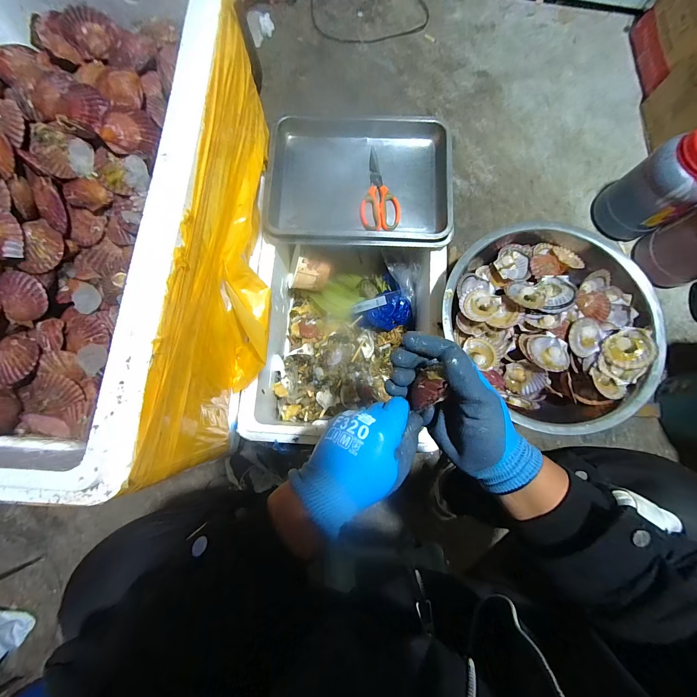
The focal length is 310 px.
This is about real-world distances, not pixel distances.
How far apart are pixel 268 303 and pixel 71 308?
288 millimetres

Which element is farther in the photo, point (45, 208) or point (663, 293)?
point (663, 293)

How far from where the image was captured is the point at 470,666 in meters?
0.219

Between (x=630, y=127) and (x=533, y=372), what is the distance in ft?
3.674

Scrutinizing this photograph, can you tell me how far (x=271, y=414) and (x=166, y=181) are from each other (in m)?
0.501

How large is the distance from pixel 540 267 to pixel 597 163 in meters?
0.804

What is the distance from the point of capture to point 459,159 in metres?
0.998

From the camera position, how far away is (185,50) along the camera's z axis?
36.5 centimetres

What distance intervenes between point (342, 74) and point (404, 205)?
0.788 metres

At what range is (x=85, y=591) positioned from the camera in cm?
32.6

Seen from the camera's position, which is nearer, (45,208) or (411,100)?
(45,208)

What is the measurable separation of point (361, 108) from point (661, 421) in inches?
52.26

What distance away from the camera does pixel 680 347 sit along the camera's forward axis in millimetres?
913

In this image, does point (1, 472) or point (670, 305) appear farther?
point (670, 305)

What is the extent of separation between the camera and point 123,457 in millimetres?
294

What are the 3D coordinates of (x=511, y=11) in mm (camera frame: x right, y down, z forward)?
(607, -1258, 1141)

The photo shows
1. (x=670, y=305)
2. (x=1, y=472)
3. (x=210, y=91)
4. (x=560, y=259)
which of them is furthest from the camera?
(x=670, y=305)

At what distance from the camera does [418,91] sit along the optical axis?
1051 millimetres

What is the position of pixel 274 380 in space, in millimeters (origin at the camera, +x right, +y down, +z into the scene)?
(-174, 74, 717)

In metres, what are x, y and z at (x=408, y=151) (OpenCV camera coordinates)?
(0.134, -0.439, 0.681)

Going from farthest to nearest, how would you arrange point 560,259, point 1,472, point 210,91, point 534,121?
point 534,121, point 560,259, point 210,91, point 1,472

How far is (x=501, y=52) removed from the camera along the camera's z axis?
43.41 inches

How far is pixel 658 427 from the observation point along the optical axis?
0.839 meters
